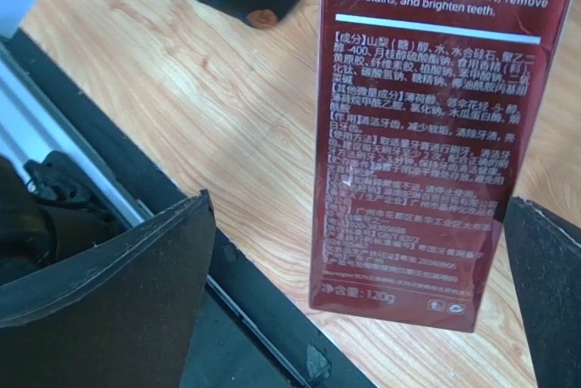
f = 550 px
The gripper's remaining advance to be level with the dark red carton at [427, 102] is 1.0 cm.
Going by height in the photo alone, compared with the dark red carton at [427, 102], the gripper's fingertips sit lower.
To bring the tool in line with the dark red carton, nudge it right.
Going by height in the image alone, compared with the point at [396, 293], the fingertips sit higher.
